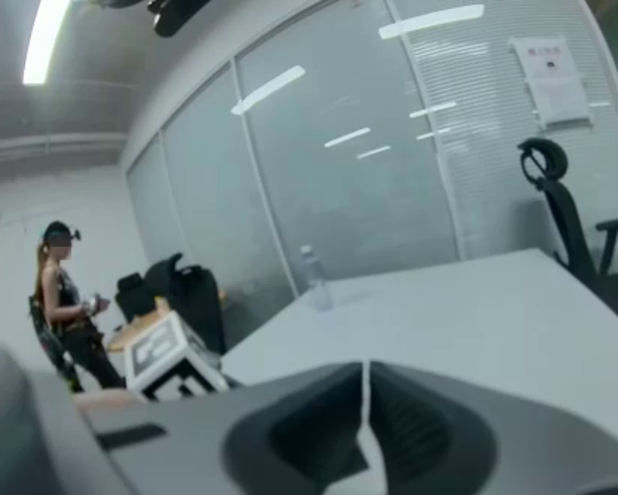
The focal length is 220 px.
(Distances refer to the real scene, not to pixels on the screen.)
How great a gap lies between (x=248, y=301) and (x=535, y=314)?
1.86 meters

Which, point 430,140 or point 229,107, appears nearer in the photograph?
point 430,140

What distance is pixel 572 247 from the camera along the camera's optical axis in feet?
1.30

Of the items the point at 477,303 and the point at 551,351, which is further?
the point at 477,303

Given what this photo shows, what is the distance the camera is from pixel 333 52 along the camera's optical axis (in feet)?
3.48

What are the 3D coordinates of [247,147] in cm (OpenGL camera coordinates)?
(-44.1, 67.7, -150.5)

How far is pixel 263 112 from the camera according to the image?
4.521 ft

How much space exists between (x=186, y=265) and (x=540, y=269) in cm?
265.9

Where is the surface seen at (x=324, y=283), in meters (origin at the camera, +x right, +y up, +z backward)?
(0.052, -0.123, -0.767)

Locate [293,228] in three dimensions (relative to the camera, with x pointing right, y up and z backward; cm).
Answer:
(-10.1, 12.4, -145.6)

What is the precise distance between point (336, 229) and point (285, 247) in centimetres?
40.0

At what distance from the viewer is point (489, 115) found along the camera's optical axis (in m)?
0.74

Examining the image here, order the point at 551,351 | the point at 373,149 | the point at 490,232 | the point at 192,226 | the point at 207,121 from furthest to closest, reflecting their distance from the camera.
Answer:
the point at 192,226
the point at 207,121
the point at 373,149
the point at 490,232
the point at 551,351

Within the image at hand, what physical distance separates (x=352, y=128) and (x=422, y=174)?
0.45m

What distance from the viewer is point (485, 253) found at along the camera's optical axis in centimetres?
89.6

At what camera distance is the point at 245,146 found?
1.51 metres

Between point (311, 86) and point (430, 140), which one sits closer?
point (430, 140)

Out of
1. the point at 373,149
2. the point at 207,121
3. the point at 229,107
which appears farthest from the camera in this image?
the point at 207,121

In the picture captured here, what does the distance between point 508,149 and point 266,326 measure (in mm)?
1316

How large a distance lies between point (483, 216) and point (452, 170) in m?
0.28

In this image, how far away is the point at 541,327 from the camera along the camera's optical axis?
0.873 ft

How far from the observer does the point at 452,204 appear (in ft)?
3.06

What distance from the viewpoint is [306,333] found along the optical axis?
2.135ft
